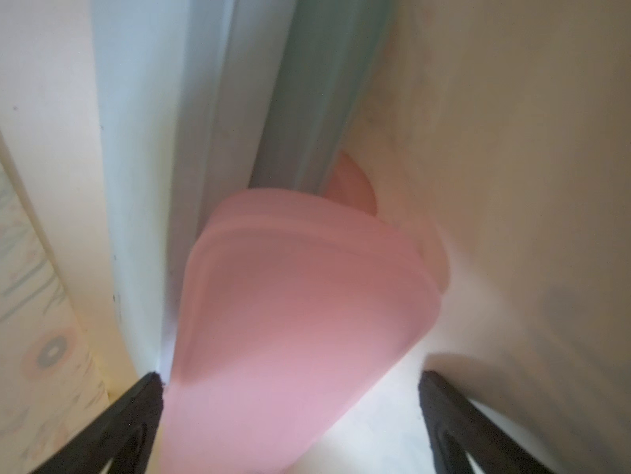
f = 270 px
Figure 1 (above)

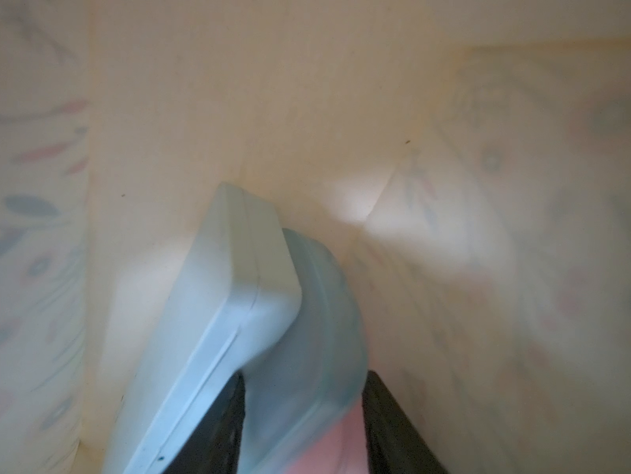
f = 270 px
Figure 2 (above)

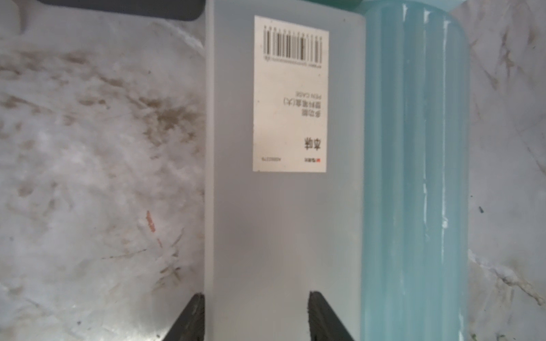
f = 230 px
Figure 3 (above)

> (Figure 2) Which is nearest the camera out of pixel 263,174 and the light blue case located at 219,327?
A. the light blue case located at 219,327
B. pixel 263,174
A
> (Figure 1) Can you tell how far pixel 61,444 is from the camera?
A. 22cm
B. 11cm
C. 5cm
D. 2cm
A
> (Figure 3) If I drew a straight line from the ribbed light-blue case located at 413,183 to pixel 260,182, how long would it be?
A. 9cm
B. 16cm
A
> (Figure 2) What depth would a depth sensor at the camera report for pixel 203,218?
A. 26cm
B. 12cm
B
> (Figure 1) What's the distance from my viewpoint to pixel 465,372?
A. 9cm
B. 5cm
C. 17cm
A
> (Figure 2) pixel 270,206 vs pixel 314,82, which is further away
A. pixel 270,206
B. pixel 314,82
A
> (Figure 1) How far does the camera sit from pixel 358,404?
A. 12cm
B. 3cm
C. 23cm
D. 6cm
A
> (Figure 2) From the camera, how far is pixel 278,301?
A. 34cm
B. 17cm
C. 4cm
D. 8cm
D
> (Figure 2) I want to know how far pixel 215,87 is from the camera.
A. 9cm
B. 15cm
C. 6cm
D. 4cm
A
